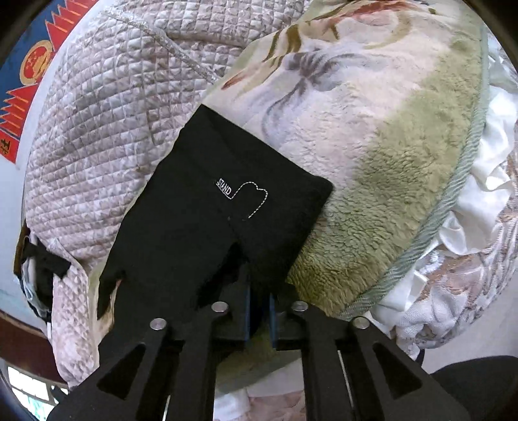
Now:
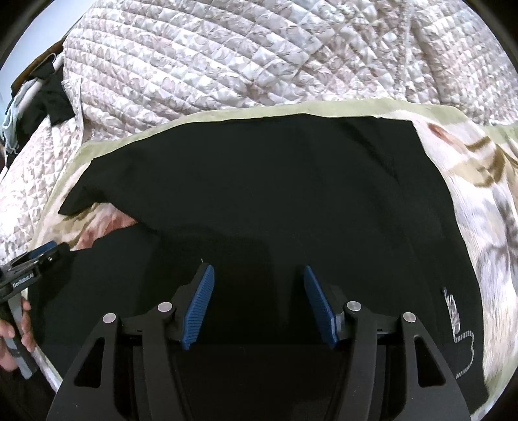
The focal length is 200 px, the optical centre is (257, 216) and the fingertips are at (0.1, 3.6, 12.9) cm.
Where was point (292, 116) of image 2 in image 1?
[157, 170]
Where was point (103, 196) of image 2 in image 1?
[113, 284]
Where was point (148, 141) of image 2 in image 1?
[116, 242]
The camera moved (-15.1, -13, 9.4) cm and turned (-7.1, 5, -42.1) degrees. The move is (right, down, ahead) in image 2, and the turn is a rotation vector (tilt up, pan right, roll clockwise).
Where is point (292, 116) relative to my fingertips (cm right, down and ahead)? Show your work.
Same point in image 1: (157, 170)
Lens distortion: too large to triangulate
Estimated depth ≈ 24.1 cm
Right of the camera ≈ 4.7 cm
Down from the camera ≈ -13.5 cm
Offset = (right, down, depth) - fingertips = (4.7, -13.5, 24.1) - (0.1, 3.6, 12.9) = (4.6, -17.1, 11.2) cm
Is that point where the fingertips would close? no
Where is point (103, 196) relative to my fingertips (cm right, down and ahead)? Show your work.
Same point in image 1: (113, 284)
Lens distortion: too large to triangulate
Estimated depth ≈ 22.9 cm
Right of the camera ≈ -22.7 cm
Down from the camera ≈ -3.0 cm
Offset = (right, down, depth) - fingertips = (-22.7, -3.0, 22.9) - (0.1, 3.6, 12.9) = (-22.8, -6.6, 10.0) cm
Is that point where the fingertips would close? no
